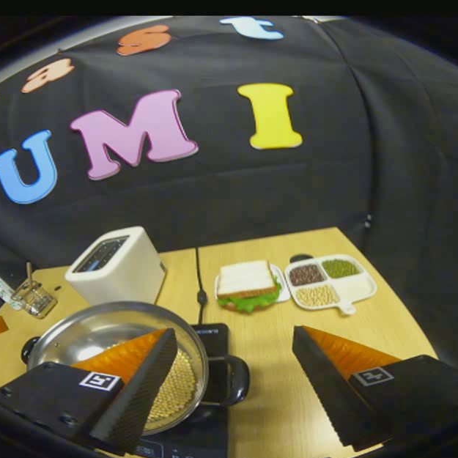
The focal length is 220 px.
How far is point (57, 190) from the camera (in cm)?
52.7
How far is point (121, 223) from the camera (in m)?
0.652
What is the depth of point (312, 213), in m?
0.682
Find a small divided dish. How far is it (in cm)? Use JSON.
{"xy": [309, 278], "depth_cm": 40.6}
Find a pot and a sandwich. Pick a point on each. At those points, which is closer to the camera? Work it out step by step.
Pot: at (111, 323), depth: about 29.1 cm
Sandwich: at (248, 285), depth: about 36.9 cm
Compare the depths: 29.1 < 36.9
Answer: pot
